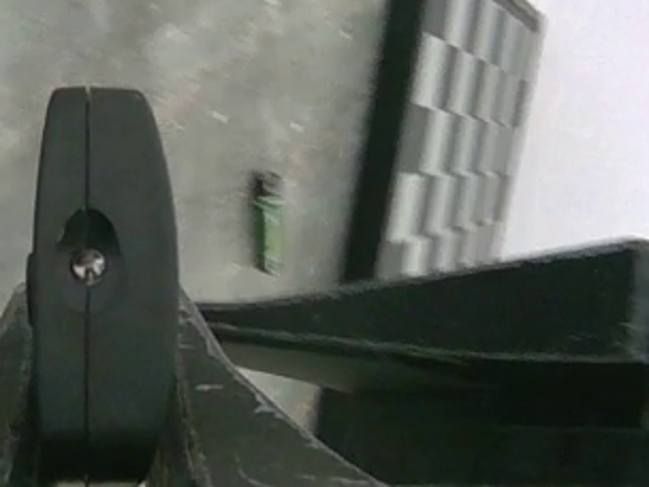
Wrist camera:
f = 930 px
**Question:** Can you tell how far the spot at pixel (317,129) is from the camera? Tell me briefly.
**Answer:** 0.421 meters, roughly.

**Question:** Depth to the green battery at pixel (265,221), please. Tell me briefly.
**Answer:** Approximately 0.377 meters.

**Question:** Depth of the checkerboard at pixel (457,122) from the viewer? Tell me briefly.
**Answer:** 0.571 meters or so.

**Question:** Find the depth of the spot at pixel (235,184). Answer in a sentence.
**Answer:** It's about 0.354 meters away.

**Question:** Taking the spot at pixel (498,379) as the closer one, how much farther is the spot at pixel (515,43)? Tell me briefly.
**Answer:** Around 0.488 meters, I think.

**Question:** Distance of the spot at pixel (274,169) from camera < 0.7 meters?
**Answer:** yes

